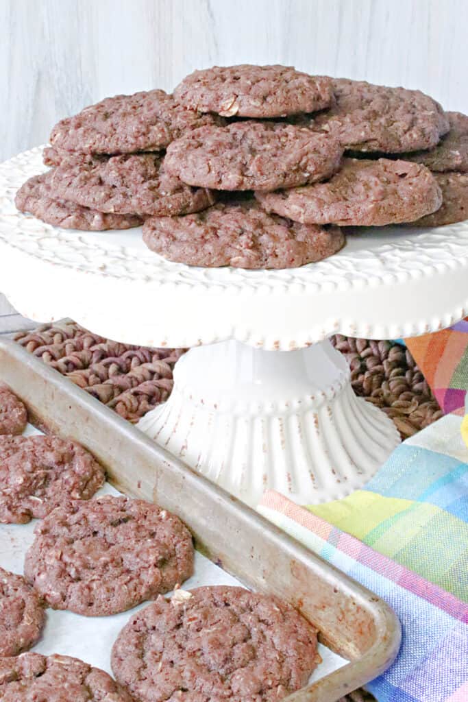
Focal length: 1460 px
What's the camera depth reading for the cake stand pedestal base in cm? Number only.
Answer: 66.0
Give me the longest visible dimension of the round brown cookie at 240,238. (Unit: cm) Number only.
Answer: 7.9
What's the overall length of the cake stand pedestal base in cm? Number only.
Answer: 11.3
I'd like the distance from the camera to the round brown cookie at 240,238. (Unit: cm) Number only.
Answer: 57.4
